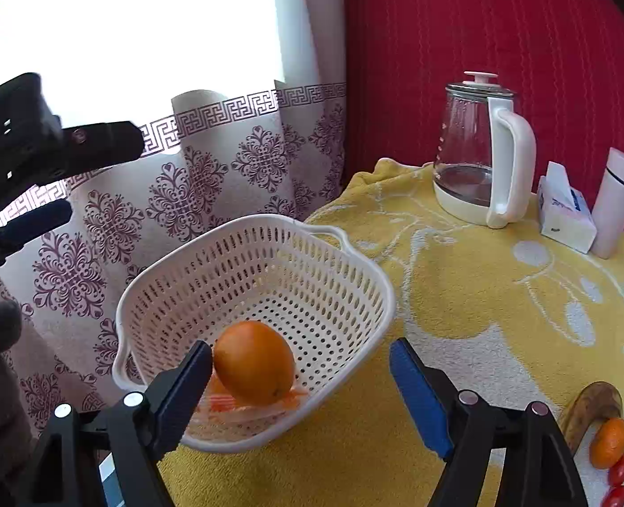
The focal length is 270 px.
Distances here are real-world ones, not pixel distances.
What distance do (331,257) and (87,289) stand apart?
0.339 metres

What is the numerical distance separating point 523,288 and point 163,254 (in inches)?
21.38

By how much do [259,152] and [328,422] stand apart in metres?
0.512

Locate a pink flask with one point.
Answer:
(617, 203)

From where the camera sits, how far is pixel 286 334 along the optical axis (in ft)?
0.738

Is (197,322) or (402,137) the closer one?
(197,322)

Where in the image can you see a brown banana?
[593,408]

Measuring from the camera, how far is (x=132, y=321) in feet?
0.534

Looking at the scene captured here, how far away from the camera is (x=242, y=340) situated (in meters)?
0.118

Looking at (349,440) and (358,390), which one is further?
(358,390)

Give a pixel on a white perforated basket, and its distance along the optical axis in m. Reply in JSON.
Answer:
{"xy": [348, 261], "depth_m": 0.203}

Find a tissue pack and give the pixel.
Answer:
[564,212]

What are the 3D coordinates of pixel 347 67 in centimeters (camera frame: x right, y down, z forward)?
(12.4, -62.0, 75.5)

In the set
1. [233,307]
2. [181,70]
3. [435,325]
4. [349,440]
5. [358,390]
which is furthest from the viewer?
[181,70]

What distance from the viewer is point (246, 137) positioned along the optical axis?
51.7 cm

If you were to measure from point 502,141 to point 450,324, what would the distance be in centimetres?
22.6

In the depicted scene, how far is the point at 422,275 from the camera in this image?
25.6 cm

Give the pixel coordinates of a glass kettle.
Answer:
[482,163]

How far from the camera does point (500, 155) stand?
25.8 cm

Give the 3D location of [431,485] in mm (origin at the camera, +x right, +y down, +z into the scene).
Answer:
(78, 143, 112)

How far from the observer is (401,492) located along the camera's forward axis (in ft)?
0.370

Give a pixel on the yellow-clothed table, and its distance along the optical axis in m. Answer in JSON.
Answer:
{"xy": [459, 314], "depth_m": 0.220}

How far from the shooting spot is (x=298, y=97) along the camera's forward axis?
24.16 inches
